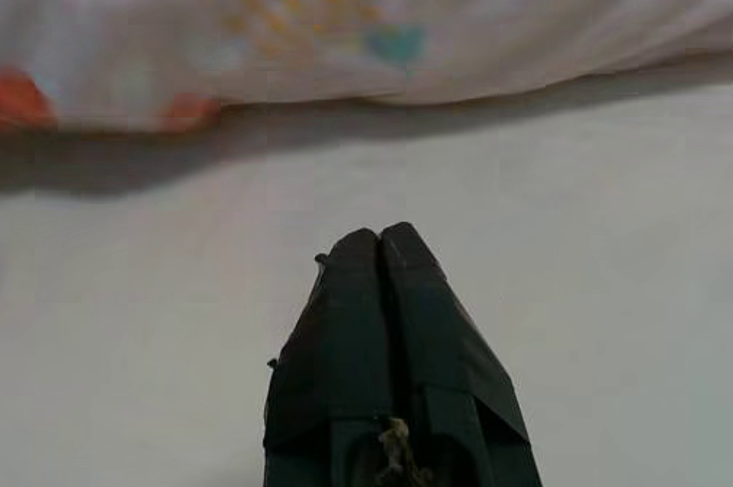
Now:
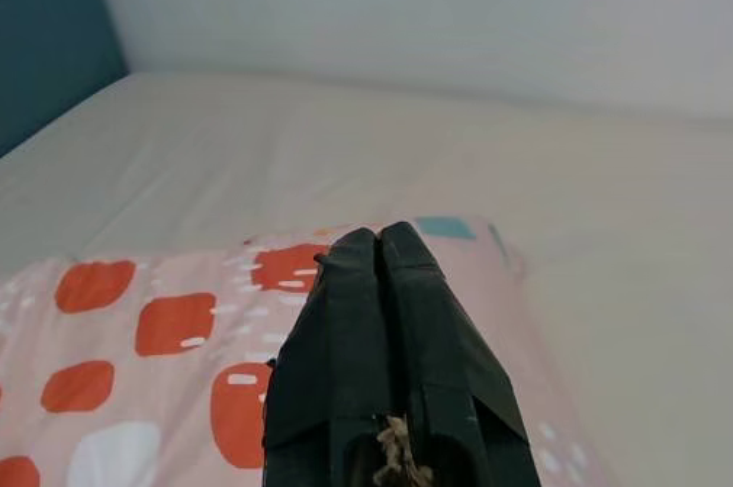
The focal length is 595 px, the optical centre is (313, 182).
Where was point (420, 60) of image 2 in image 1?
out of view
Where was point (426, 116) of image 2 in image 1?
out of view
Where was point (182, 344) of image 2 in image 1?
out of view
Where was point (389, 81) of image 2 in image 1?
out of view
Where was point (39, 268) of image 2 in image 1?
out of view
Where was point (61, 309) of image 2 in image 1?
out of view
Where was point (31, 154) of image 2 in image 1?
out of view
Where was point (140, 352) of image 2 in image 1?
out of view
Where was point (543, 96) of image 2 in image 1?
out of view
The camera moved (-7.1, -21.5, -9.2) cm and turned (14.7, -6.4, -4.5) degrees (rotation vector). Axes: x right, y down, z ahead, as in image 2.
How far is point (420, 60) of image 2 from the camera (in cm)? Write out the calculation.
Same point in image 1: out of view, so can't triangulate
Depth by eye ≈ 94.2 cm
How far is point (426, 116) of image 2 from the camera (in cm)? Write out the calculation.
Same point in image 1: out of view, so can't triangulate
Depth by eye ≈ 89.0 cm
